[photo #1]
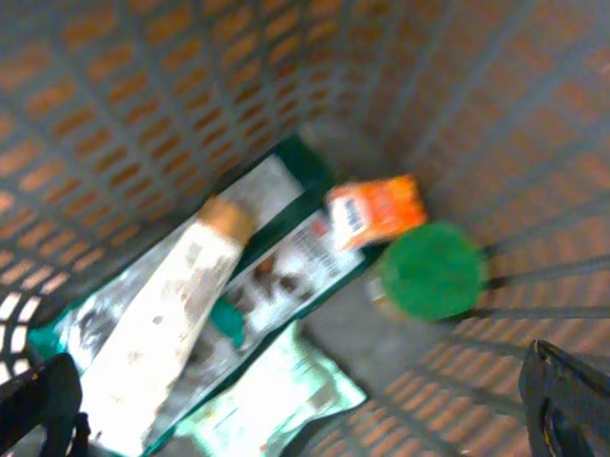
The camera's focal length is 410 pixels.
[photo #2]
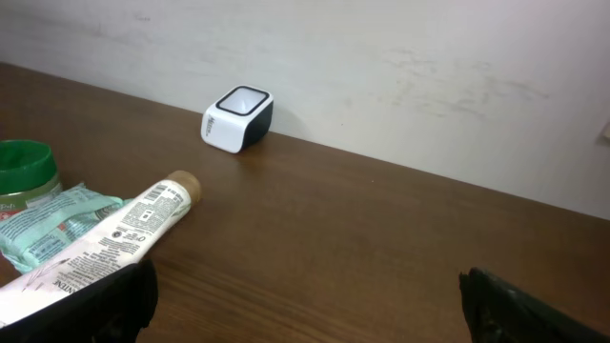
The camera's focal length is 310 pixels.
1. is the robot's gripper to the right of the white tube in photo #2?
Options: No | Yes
Yes
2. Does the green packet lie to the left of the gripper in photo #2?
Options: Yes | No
Yes
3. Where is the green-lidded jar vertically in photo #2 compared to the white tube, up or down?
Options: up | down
up
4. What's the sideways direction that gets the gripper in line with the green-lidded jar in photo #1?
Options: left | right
right
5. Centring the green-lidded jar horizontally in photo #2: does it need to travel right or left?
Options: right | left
right
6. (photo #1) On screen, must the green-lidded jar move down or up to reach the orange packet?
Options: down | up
up
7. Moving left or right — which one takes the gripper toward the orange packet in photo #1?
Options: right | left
right
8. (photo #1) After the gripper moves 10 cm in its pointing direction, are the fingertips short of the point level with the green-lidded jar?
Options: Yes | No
Yes
